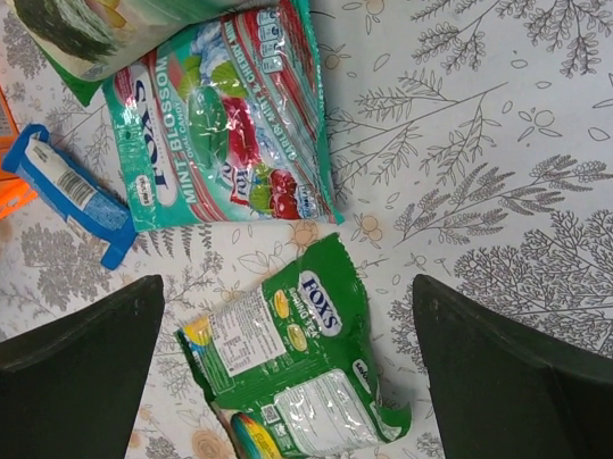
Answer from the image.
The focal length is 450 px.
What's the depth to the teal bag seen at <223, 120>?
267 mm
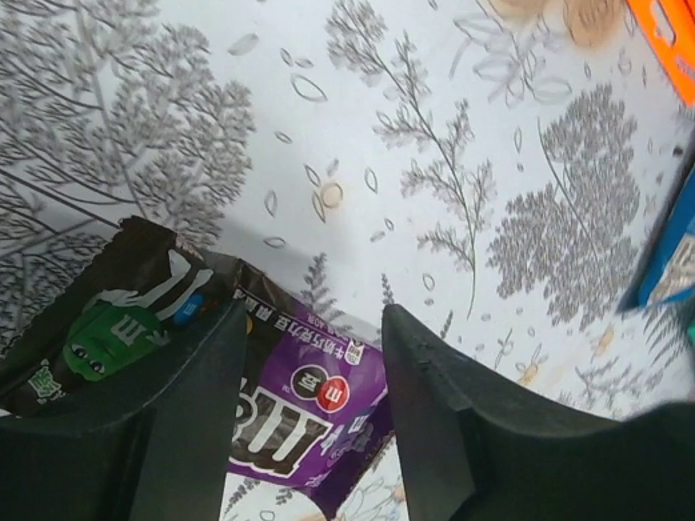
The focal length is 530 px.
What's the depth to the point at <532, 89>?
180 mm
